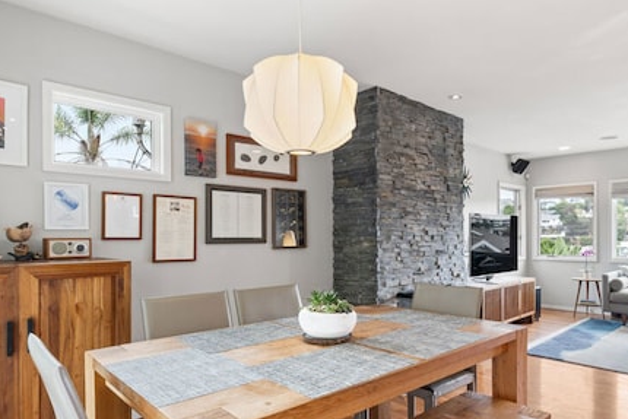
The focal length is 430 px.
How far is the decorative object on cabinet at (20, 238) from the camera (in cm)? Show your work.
Edges: (21, 223), (21, 261)
Real size ≈ 19.7 cm
Size in pixels = 261 − 223 = 38 px
Depth = focal length × real size / size in pixels = 430 × 19.7 / 38 = 222.9 cm
